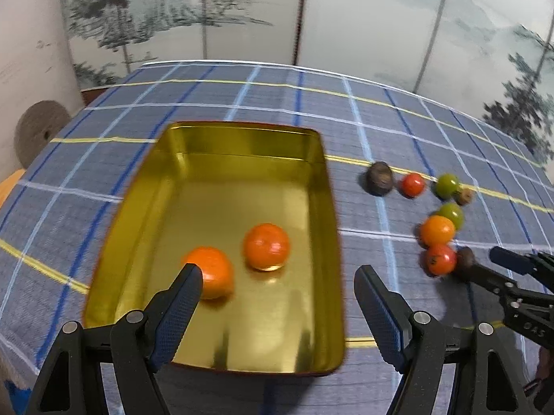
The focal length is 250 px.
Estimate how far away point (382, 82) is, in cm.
81.7
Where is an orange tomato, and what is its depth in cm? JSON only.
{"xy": [439, 229], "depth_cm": 21.1}
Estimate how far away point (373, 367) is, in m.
0.152
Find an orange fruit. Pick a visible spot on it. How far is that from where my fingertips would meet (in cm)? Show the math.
Where the fingertips would meet: pixel (276, 264), depth ~ 13.1 cm
Orange fruit: pixel (266, 243), depth ~ 18.8 cm
Forward = object depth - fingertip depth = 18.8 - 13.1 = 5.7 cm
Right of the fingertips ~ -0.8 cm
Down from the fingertips ~ -0.1 cm
Total distance = sqrt(forward**2 + right**2 + down**2) = sqrt(5.7**2 + (-0.8)**2 + (-0.1)**2) = 5.8 cm
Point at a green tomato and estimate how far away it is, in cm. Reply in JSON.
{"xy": [452, 211], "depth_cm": 22.6}
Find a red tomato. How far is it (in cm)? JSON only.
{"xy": [412, 184], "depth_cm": 26.2}
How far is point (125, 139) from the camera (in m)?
0.311
